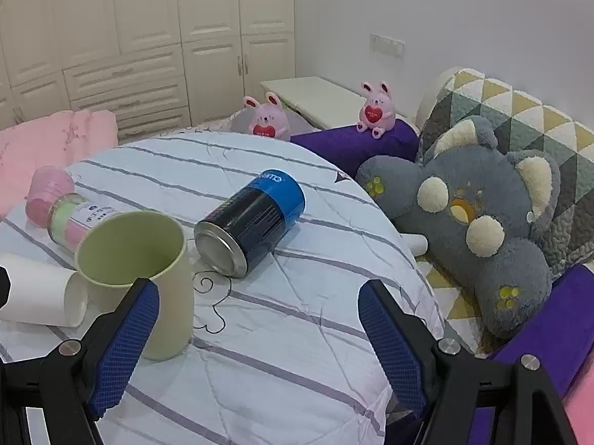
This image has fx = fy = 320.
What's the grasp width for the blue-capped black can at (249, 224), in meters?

0.06

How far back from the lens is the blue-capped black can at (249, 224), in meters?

0.28

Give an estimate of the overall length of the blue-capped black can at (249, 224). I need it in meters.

0.12

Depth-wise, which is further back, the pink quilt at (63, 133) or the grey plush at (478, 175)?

pink quilt

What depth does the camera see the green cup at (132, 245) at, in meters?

0.23

